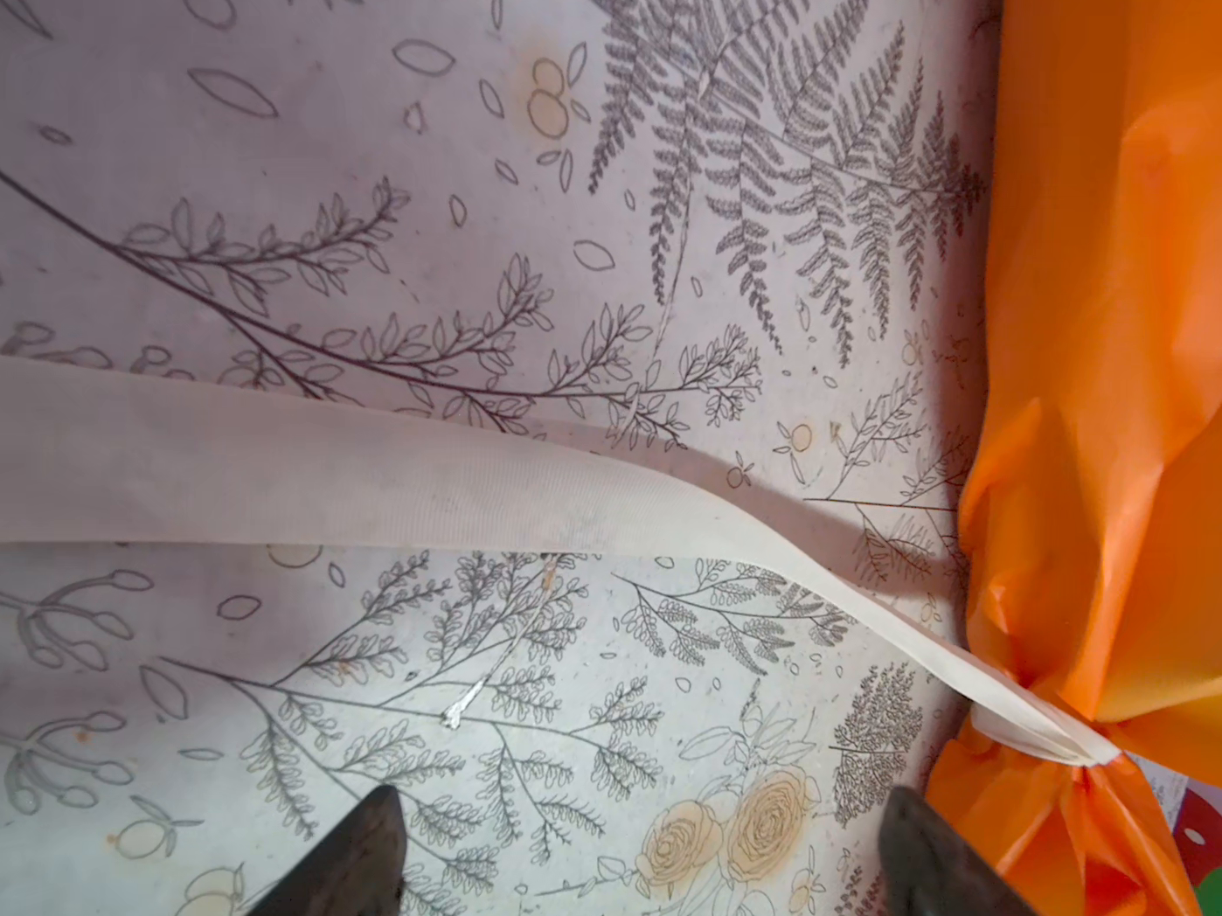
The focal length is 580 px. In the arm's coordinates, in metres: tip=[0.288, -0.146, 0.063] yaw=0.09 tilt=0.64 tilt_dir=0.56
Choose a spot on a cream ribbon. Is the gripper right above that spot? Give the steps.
Cream ribbon: at (375, 484)
Spot straight below the gripper: (510, 674)
Offset right in the image ~ -0.026 m
Offset up in the image ~ 0.047 m
Image right, in the arm's axes = (cos(yaw), sin(yaw)) = (cos(0.09), sin(0.09)) = (0.996, 0.090)
Image up, in the arm's axes = (-sin(yaw), cos(yaw)) = (-0.090, 0.996)
Move = offset right * image right + offset up * image up = -0.026 * (0.996, 0.090) + 0.047 * (-0.090, 0.996) = (-0.030, 0.044) m
New position = tip + move = (0.288, -0.146) + (-0.030, 0.044) = (0.258, -0.102) m
Distance to move = sqrt((-0.030)**2 + 0.044**2) = 0.053 m
Lined up (within 0.02 m)? 0.053 >= 0.02, so no
